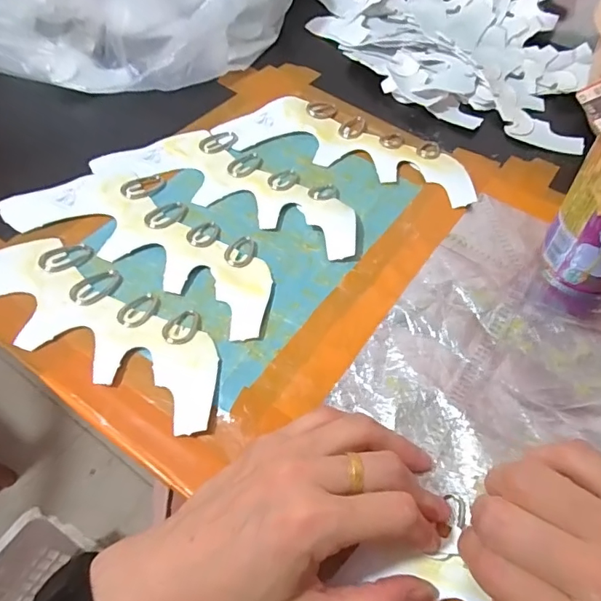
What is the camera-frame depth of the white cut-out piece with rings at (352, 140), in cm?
42.3
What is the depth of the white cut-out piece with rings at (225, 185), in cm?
38.4
